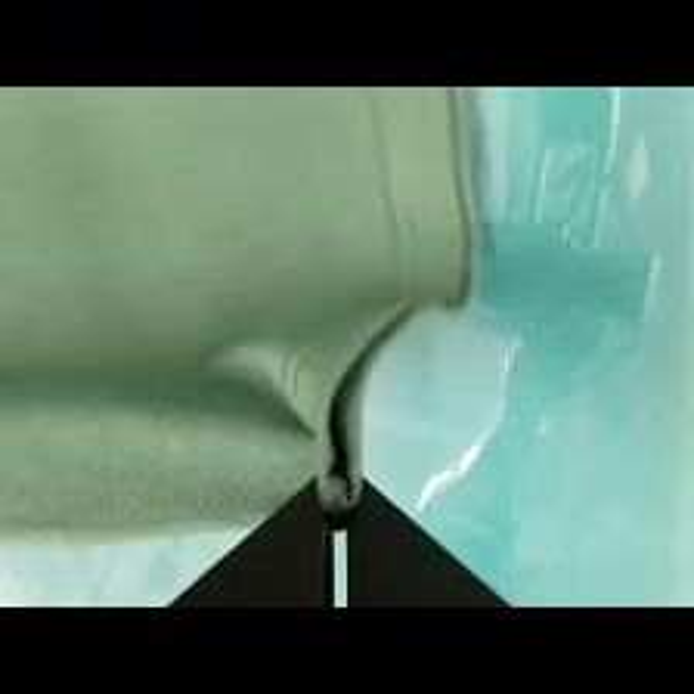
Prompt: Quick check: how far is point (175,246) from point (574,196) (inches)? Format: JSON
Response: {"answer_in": 5.7}

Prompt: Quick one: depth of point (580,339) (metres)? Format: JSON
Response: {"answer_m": 0.261}

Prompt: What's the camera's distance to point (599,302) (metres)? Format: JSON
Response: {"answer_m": 0.254}

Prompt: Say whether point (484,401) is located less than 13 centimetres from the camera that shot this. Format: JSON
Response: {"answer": false}

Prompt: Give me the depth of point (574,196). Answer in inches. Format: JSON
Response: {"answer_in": 9.6}

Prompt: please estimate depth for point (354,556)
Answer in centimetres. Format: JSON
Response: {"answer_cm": 13.6}

